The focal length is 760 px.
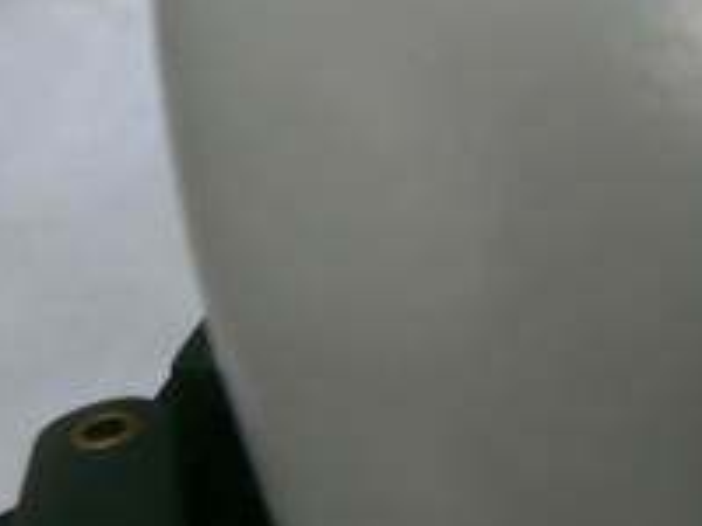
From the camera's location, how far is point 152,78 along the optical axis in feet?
1.060

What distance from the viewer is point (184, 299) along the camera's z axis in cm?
26.1

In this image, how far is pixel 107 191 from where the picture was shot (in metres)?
0.292

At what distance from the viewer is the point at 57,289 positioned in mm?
270

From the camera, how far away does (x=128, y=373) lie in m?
0.248

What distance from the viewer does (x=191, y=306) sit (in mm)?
259

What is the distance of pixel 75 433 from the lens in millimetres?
78

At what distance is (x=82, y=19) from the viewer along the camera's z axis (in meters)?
0.351
